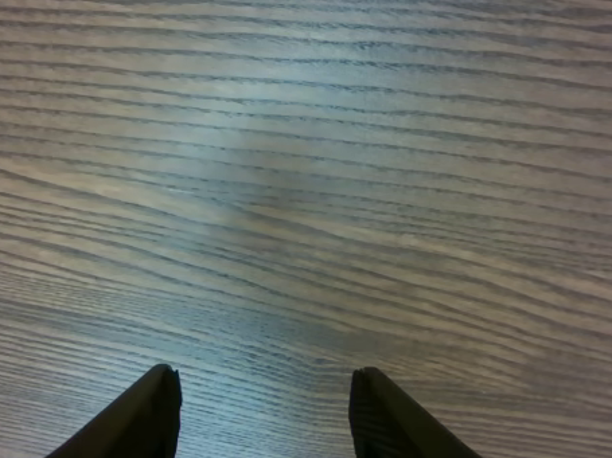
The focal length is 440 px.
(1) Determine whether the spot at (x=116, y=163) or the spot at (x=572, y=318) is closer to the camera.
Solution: The spot at (x=116, y=163).
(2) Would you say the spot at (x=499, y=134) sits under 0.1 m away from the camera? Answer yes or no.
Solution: no
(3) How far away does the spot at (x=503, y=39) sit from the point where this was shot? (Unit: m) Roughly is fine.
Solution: Maybe 0.21 m.
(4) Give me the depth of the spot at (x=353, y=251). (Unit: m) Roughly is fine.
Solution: The depth is 0.22 m.
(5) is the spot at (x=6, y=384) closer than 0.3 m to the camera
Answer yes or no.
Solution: yes
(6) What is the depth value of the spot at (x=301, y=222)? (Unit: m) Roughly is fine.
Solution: 0.22 m from the camera.
